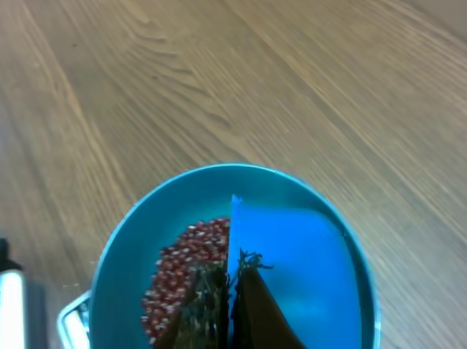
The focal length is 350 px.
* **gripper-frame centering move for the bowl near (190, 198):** 35 mm left and 67 mm down
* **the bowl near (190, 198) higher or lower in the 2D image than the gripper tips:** higher
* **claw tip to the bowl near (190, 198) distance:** 166 mm
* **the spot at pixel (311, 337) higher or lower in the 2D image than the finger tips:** lower
